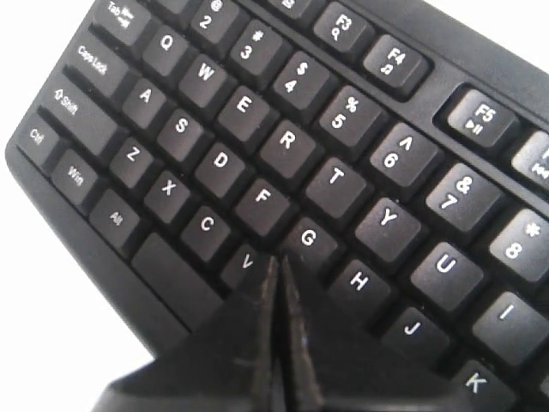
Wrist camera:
EE-frame vertical error the keyboard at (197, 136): up 0.040 metres
the keyboard offset left or right of the gripper: left 0.027 metres
TCP approach offset of the keyboard: 0.039 metres
